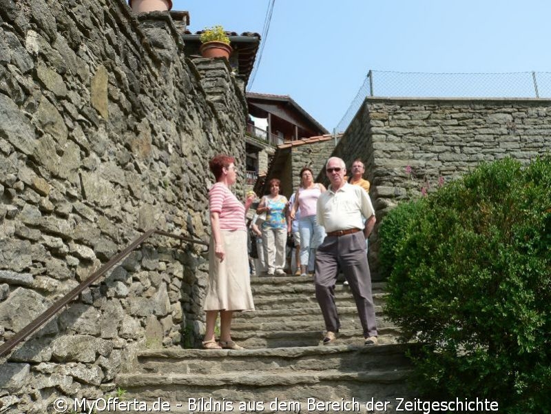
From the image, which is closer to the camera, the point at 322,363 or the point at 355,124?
the point at 322,363

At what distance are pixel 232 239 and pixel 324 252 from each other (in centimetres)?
75

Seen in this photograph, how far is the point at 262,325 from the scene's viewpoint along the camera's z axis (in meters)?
4.96

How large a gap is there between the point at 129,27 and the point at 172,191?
1.47 m

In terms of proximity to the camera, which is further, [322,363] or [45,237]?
[322,363]

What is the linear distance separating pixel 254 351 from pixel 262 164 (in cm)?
2424

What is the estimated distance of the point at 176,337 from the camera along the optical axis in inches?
179

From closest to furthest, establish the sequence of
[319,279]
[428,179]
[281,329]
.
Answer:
1. [319,279]
2. [281,329]
3. [428,179]

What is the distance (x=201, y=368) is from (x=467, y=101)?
7191 mm

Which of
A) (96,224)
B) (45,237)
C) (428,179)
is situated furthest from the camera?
(428,179)

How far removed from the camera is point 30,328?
7.70 feet

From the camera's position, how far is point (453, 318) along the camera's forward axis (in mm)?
3006

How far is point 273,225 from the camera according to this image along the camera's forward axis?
682 centimetres

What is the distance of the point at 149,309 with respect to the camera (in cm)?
401

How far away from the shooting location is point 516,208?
3174mm

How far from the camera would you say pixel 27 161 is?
8.43ft

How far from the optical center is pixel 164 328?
427 cm

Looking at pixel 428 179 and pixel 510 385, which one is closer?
pixel 510 385

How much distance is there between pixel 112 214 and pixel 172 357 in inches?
43.3

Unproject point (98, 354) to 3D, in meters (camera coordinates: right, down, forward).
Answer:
(-1.07, 0.89, 3.19)

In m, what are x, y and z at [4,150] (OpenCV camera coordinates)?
(-1.22, -0.25, 2.36)

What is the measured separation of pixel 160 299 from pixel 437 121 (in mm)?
6377

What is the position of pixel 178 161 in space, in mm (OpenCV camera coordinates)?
(-928, -429, 4992)
